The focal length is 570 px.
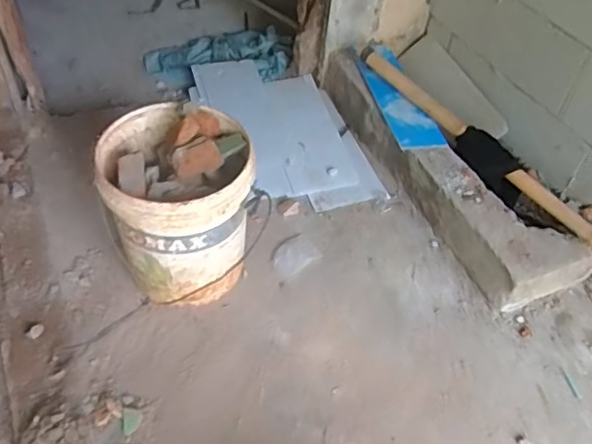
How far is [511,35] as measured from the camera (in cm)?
153.9

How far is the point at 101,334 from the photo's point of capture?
3.878 ft

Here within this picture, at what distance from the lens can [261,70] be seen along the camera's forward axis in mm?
1904

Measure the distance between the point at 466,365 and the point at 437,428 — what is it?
16.4 cm

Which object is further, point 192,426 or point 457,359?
point 457,359

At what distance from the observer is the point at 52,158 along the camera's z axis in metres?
1.571

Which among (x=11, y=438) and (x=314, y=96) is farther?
(x=314, y=96)

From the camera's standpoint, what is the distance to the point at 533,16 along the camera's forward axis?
1452 millimetres

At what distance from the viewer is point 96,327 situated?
48.14 inches

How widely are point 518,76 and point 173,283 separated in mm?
1091

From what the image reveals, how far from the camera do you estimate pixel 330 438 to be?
1.099 metres

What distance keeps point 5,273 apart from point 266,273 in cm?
60.4

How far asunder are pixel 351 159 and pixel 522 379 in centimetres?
75.4

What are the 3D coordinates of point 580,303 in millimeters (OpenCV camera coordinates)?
(675, 193, 1335)

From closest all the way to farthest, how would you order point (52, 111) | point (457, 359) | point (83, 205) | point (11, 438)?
point (11, 438) → point (457, 359) → point (83, 205) → point (52, 111)

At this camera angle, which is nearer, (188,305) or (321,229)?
(188,305)

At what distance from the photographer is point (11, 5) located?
4.320 ft

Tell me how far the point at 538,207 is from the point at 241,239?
0.798 m

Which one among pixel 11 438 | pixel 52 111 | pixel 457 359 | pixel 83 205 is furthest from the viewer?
pixel 52 111

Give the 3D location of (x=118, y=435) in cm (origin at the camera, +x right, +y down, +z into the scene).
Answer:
(-33.4, 40.1, 106.5)

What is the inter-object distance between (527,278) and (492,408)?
0.287 metres

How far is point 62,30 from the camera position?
208.3 centimetres

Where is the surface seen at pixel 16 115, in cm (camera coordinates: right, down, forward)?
(-73.7, -28.1, 149.8)
